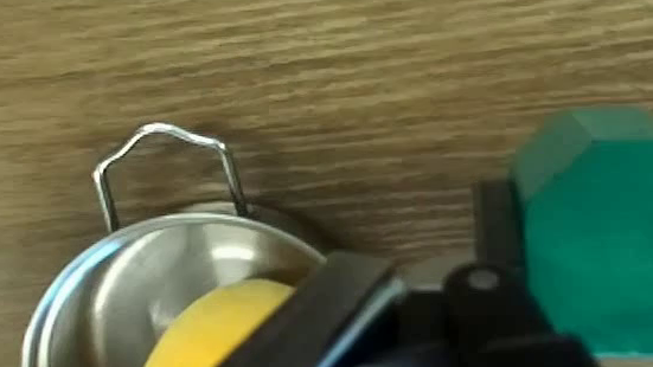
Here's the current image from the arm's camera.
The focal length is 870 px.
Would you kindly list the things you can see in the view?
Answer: I can see a metal pot with a yellow object in it, a green object, dark gripper parts and a wood-grain surface.
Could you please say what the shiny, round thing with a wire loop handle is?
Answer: It is a small metal pot or pan.
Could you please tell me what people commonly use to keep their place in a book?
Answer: A bookmark.
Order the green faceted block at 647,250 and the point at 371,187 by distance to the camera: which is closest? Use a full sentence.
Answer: The green faceted block at 647,250 and the point at 371,187 differ in depth, and the closer of them is the green faceted block at 647,250.
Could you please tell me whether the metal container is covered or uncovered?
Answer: It is uncovered, with its inside visible.
